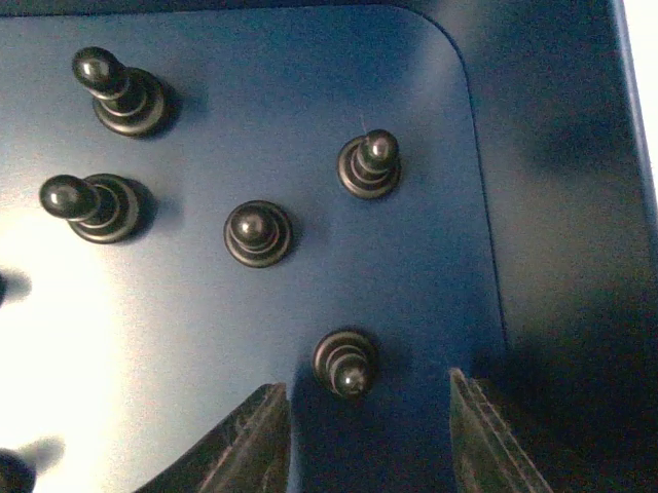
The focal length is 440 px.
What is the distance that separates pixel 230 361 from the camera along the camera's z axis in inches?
4.17

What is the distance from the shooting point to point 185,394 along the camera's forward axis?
0.10m

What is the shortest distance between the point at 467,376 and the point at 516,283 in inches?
1.06

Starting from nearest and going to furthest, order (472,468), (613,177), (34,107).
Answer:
(613,177) < (472,468) < (34,107)

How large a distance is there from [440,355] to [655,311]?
5.8cm

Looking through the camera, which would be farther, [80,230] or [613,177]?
[80,230]

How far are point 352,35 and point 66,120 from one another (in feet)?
0.23

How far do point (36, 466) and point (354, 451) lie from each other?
7.0 centimetres

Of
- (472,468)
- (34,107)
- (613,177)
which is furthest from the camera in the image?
(34,107)

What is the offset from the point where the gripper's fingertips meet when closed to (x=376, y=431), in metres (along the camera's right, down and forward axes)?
(0.001, 0.011, 0.012)

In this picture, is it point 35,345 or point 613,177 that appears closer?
point 613,177

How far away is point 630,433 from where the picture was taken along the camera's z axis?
64 millimetres

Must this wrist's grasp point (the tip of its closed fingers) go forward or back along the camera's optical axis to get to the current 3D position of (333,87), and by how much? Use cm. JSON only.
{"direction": "forward", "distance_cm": 1.7}

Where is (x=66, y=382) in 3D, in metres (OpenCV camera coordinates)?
(-0.058, 0.030, 0.103)

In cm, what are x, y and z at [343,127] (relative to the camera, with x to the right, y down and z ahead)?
(0.4, -3.0, 11.1)

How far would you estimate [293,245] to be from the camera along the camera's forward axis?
109 millimetres

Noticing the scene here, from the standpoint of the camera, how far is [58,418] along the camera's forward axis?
0.10 meters

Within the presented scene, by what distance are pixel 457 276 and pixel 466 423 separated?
3.7 cm

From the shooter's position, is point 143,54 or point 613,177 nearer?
point 613,177

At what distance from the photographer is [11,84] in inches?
4.21

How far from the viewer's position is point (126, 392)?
10.4 cm

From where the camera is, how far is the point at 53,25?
108mm

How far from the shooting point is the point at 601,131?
6.3 centimetres

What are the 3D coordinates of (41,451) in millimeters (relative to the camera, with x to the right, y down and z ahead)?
(-63, 45, 102)

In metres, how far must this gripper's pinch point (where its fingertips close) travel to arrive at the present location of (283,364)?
0.03

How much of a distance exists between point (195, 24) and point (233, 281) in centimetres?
6.3

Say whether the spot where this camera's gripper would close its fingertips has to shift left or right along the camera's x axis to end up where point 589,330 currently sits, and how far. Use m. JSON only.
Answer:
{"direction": "right", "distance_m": 0.034}
